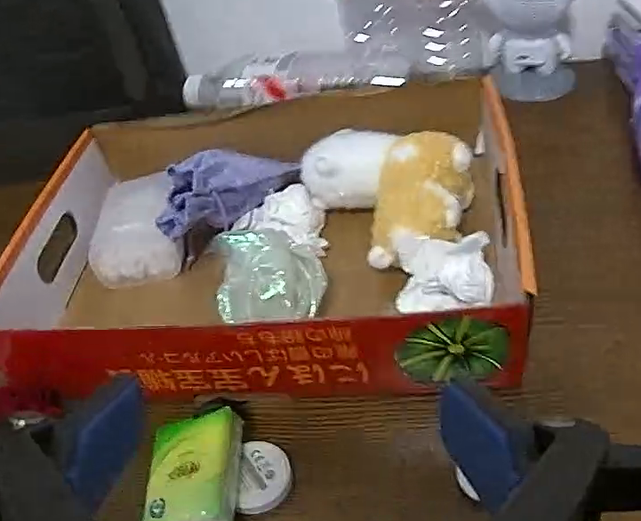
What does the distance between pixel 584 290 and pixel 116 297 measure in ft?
1.041

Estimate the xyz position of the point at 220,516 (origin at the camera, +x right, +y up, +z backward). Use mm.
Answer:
(-46, -121, -294)

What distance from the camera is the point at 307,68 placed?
549mm

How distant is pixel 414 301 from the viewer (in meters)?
0.375

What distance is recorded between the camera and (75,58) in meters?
0.530

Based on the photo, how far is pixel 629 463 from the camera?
0.085m

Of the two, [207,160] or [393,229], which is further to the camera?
[207,160]

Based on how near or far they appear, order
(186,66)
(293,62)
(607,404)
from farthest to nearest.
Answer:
(186,66) > (293,62) > (607,404)

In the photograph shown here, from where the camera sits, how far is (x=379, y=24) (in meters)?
0.551

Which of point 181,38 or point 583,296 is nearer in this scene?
point 583,296

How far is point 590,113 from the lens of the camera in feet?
1.704

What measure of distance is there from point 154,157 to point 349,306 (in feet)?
0.743

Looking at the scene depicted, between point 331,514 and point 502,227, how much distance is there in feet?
0.634

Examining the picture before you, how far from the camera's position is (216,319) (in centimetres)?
42.5

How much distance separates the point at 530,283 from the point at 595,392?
8.3 centimetres

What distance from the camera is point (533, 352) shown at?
0.359 m

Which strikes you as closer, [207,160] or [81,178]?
[207,160]

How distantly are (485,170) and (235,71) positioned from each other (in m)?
0.244

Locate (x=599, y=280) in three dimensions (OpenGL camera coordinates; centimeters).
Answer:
(17.4, -1.4, -38.7)

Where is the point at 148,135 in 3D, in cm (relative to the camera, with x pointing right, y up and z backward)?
(-13.9, 10.1, -51.9)

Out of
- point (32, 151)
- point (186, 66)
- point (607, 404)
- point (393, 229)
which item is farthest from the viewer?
point (186, 66)

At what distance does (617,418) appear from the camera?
315 millimetres

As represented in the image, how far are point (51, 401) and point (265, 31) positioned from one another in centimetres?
40.9
